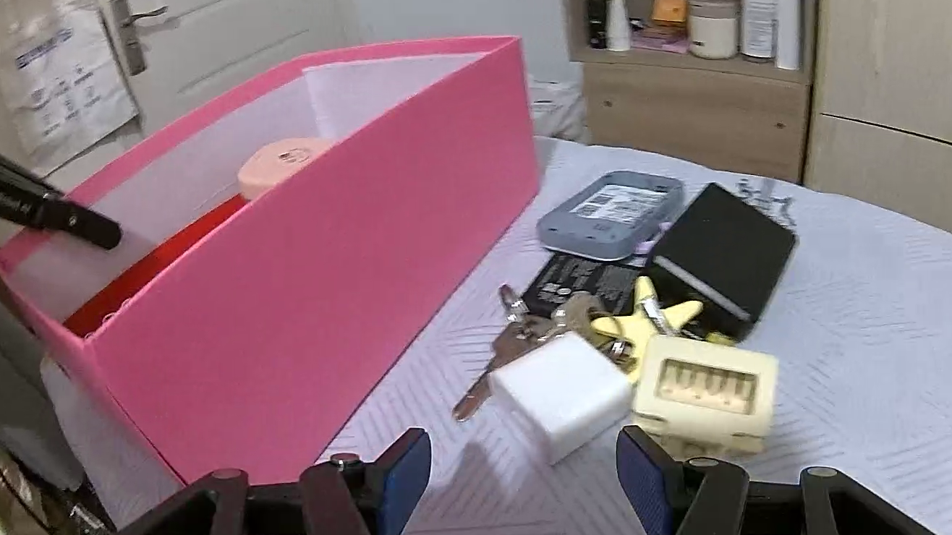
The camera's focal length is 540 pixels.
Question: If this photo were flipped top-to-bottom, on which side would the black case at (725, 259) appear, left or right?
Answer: right

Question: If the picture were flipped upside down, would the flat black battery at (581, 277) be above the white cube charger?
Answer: no

